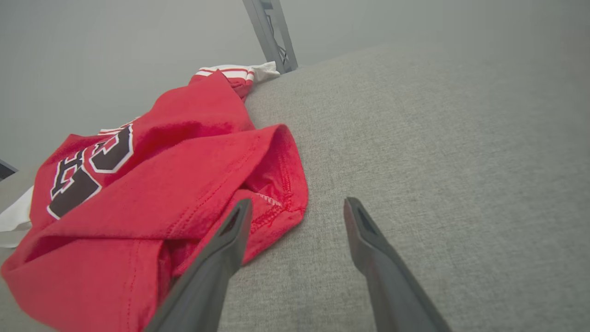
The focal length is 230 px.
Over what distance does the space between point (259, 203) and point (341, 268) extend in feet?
0.198

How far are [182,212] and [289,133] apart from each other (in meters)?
0.090

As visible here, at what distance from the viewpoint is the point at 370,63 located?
0.250m

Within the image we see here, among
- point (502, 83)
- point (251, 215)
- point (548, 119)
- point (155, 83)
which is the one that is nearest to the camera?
point (251, 215)

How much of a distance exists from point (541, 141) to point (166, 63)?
667 millimetres

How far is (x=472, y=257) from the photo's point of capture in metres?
0.102

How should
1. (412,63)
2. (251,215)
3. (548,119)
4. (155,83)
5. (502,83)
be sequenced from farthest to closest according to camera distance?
(155,83) > (412,63) > (502,83) > (548,119) > (251,215)

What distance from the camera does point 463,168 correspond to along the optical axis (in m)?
0.131

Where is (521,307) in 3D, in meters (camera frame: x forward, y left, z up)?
(0.087, -0.092, -0.051)

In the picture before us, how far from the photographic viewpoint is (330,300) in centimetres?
10.6

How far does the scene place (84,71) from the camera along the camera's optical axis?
0.538 metres

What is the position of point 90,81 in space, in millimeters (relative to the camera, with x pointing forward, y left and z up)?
(556, 519, 257)

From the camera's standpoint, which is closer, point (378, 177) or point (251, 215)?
point (251, 215)

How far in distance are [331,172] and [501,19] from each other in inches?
11.30

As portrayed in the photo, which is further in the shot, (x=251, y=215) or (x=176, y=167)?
(x=176, y=167)

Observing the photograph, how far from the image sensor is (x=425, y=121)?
162 millimetres

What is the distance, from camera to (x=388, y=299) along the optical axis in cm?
6.3

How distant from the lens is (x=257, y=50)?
0.532m

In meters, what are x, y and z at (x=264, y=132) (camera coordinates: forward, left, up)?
(0.163, 0.022, 0.036)

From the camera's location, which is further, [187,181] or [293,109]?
[293,109]

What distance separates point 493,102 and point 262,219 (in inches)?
7.13

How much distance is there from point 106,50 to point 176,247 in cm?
62.8

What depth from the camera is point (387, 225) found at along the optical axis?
4.74 inches
